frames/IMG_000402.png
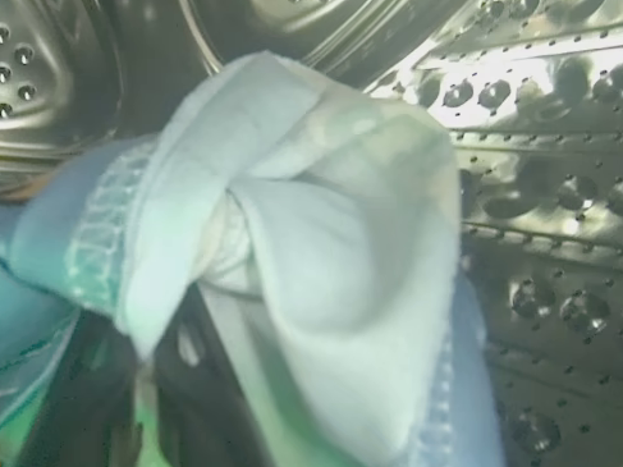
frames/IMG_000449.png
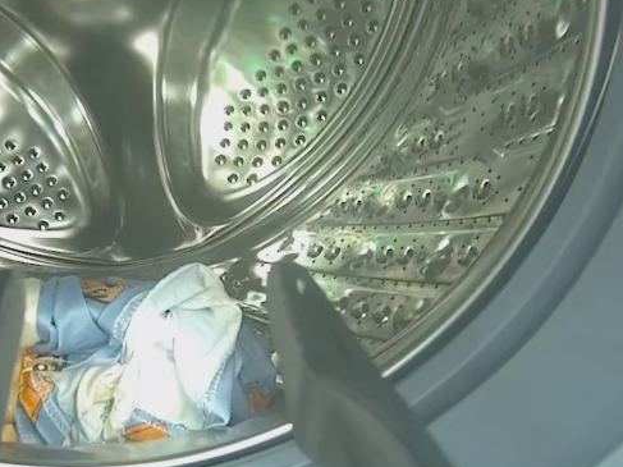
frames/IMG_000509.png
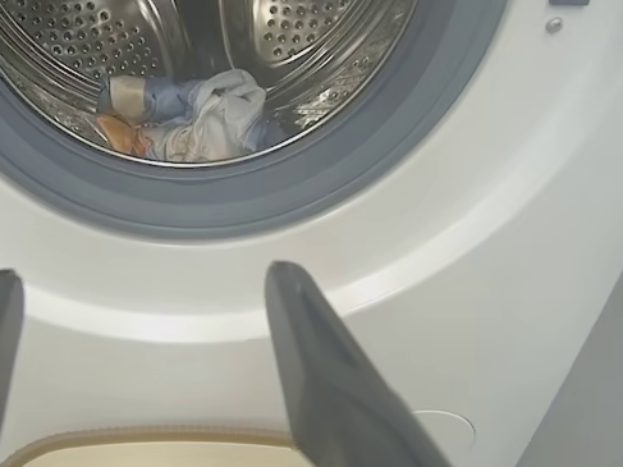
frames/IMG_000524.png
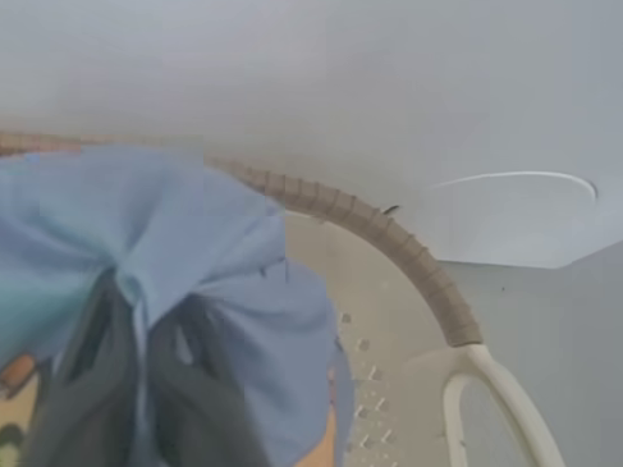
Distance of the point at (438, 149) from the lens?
30.9 cm.

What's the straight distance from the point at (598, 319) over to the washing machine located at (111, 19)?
42.4 cm.

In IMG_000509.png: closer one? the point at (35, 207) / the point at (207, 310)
The point at (35, 207).

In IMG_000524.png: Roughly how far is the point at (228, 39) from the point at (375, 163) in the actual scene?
12.2 cm.

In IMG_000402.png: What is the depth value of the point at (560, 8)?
28.2 cm.

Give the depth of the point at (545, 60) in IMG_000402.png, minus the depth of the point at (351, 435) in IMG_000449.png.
20.3 cm.

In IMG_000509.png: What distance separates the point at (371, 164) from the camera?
41.3 cm.

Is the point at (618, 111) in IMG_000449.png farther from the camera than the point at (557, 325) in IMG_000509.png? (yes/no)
No.

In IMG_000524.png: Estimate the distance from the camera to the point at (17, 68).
19.9 cm.

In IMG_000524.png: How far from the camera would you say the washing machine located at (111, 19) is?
18.8 cm.

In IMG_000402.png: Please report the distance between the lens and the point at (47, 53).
29.3 cm.

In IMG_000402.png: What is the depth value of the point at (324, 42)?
32.9 cm.

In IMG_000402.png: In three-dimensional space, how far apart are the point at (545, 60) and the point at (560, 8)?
2.3 cm.

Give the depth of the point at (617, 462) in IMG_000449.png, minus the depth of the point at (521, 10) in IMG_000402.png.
-9.6 cm.

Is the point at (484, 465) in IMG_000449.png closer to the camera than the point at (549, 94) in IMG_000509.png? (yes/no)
Yes.

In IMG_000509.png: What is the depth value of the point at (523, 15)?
37.7 cm.

